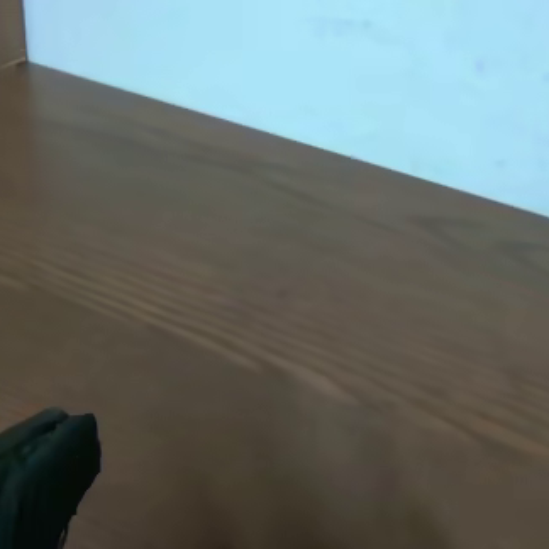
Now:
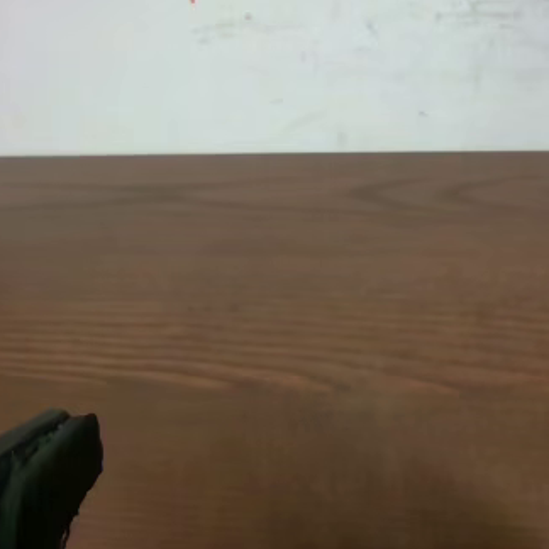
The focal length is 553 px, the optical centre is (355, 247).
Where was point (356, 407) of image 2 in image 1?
[379, 429]
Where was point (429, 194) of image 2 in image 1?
[487, 242]
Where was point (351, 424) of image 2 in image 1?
[371, 444]
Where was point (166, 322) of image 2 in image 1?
[214, 289]
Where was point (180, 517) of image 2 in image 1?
[191, 483]
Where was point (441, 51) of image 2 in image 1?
[539, 110]
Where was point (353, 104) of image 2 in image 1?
[438, 133]
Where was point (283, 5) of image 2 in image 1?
[403, 22]
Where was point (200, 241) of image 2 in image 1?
[261, 220]
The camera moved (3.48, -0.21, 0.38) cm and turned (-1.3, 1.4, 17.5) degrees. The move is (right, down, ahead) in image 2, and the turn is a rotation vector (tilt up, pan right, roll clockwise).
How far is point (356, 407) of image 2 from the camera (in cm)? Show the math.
In image 1: (379, 429)
Lens distortion: small
Without the rotation = (379, 429) rotated by (1.3, -1.4, -17.5) degrees = (417, 402)
Disparity in x = 417 - 356 = 61 px
Pixels from centre = 417 - 355 = 62 px
Depth = (focal length × move right - pixels from centre × move ahead) / disparity = (553 × 3.48 - 62 × 0.38) / 61 = (1924.44 - 23.56) / 61 = 1900.88 / 61 = 31.2 cm
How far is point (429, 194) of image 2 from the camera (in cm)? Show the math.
In image 1: (487, 242)
Lens distortion: small
Without the rotation = (487, 242) rotated by (1.3, -1.4, -17.5) degrees = (464, 192)
Disparity in x = 464 - 429 = 35 px
Pixels from centre = 464 - 355 = 109 px
Depth = (focal length × move right - pixels from centre × move ahead) / disparity = (553 × 3.48 - 109 × 0.38) / 35 = (1924.44 - 41.42) / 35 = 1883.02 / 35 = 53.8 cm
